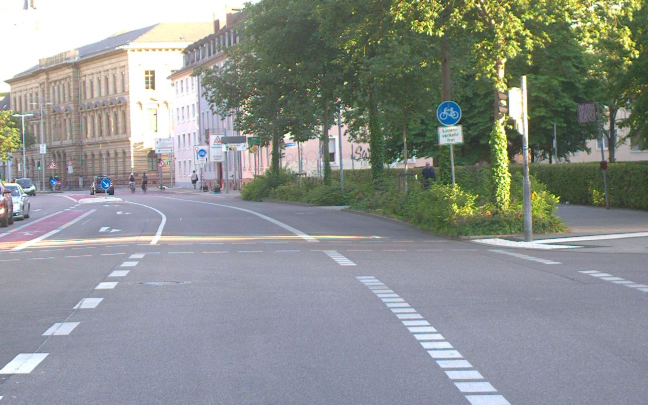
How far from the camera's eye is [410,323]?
16825mm

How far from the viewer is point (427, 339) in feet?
50.3

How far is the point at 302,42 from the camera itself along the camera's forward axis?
59179mm

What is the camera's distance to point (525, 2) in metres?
36.5

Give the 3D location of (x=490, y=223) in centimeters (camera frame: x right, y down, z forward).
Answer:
(359, 44, 3718)

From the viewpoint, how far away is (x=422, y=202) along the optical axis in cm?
4952

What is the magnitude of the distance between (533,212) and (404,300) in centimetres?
1804

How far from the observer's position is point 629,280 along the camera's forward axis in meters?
22.0

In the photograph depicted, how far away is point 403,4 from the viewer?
3868 centimetres

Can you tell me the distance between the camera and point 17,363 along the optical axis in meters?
13.7

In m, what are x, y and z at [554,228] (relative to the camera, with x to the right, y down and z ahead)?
(4.94, 0.56, 36.92)

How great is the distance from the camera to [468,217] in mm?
39332

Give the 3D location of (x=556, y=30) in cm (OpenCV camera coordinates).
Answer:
(519, -382, 3842)
